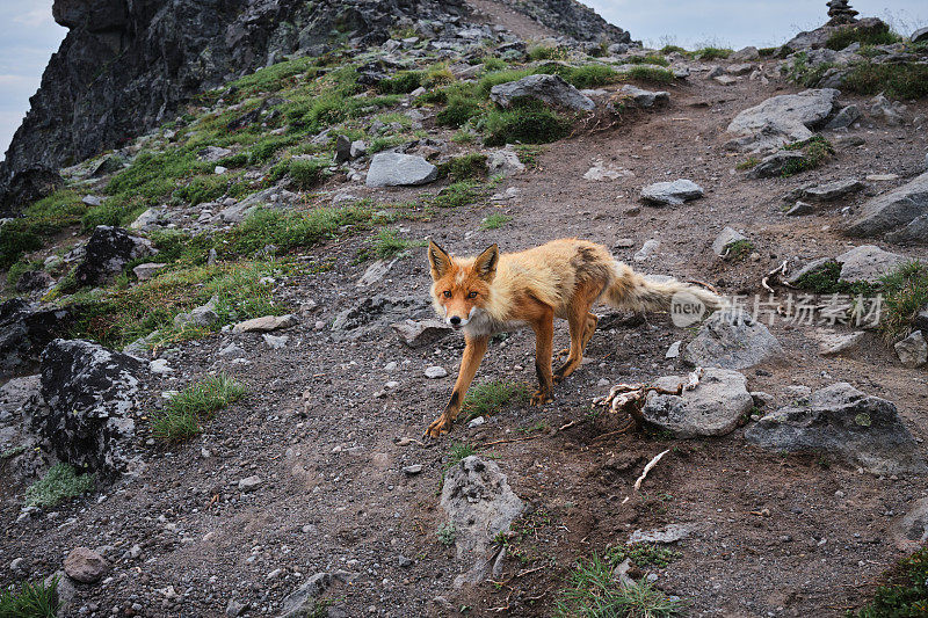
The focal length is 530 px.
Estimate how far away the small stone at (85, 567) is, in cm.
418.0
